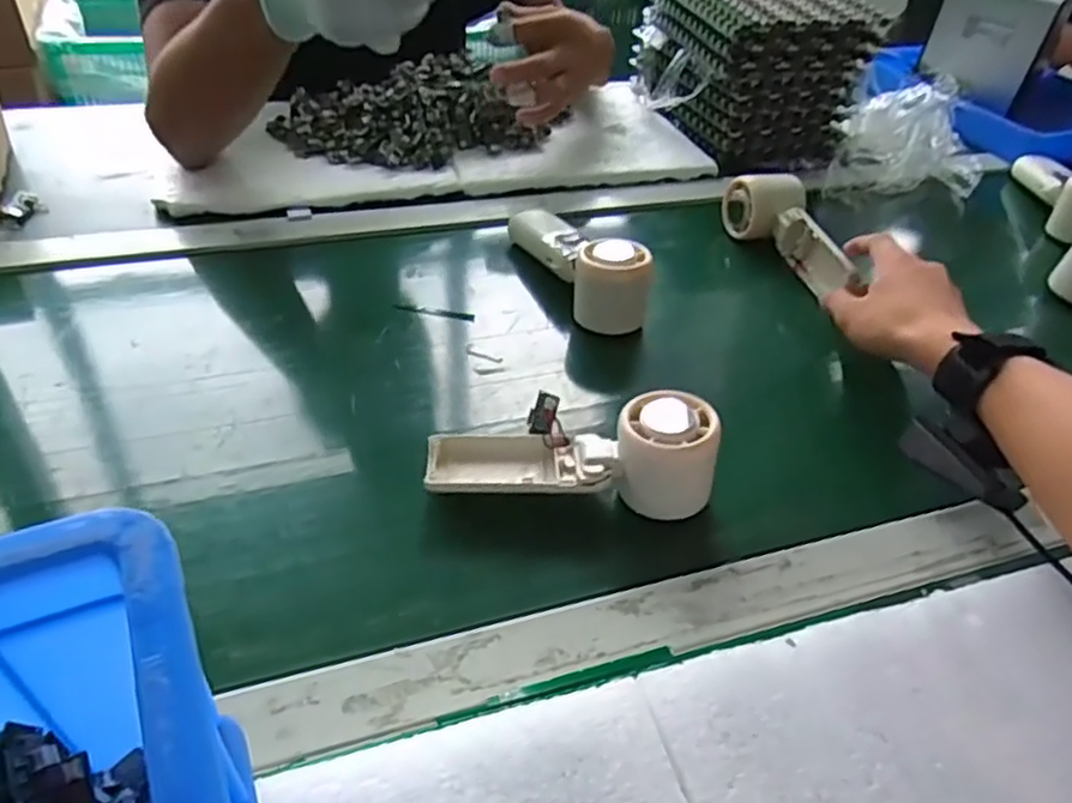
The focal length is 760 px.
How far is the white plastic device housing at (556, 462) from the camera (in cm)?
44.1
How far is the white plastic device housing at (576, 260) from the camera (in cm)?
60.5
